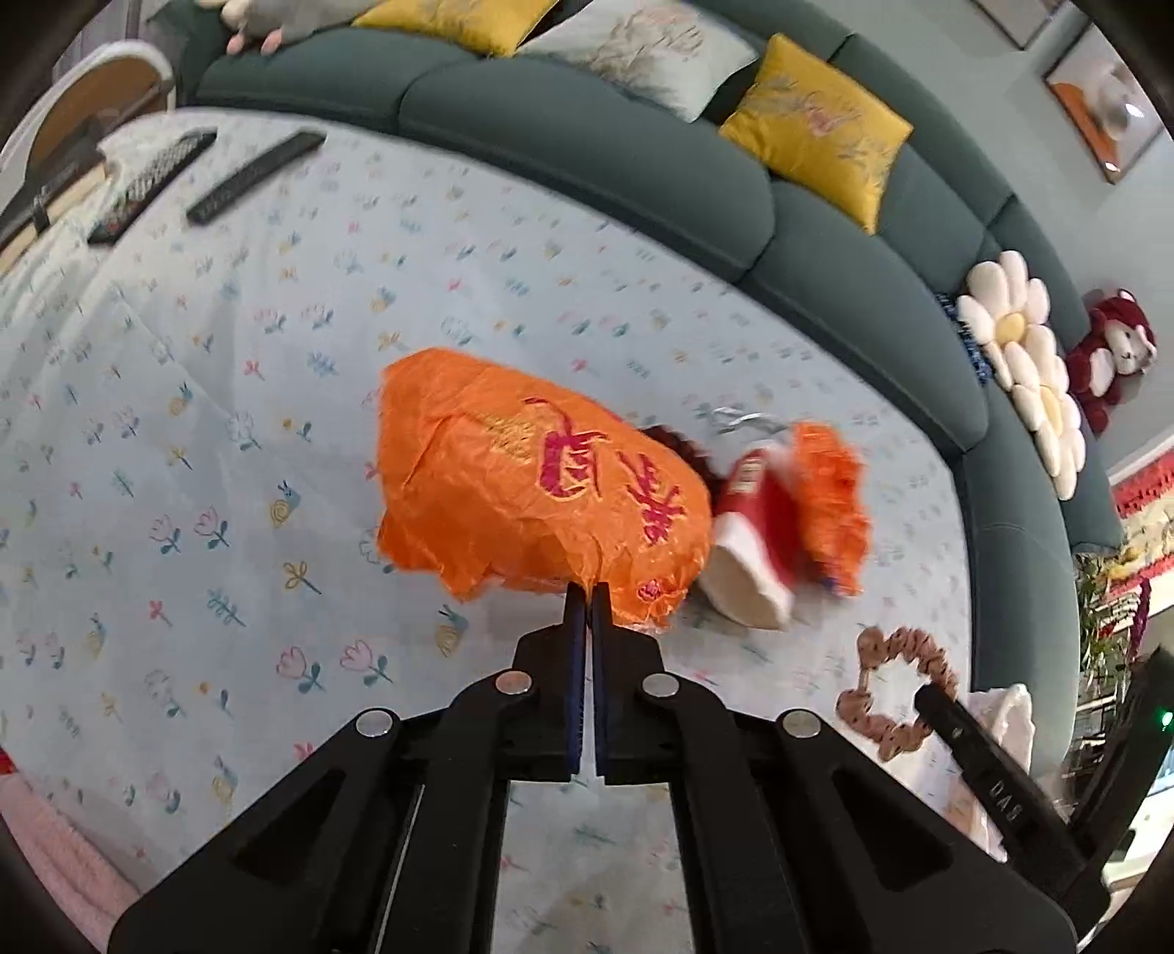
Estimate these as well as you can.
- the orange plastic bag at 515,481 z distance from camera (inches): 5
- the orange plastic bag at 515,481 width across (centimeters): 6
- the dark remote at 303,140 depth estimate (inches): 11
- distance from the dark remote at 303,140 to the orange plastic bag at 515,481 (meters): 0.43
